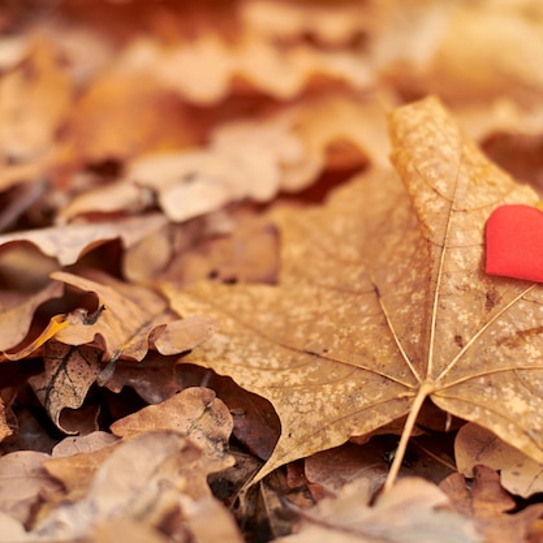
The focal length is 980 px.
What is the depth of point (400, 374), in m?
0.261
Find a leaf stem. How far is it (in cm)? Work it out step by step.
Location: (406, 434)
Edges: (386, 491), (427, 382)
Apparent size = √((427 − 386)² + (491 − 382)²) = 116 px
Actual size ≈ 3.0 cm
Distance = focal length × actual size / apparent size = 980 × 3.0 / 116 = 25.3 cm
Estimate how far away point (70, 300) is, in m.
0.306
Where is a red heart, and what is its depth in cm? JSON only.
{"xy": [531, 248], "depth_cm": 27.3}
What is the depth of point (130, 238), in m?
0.330
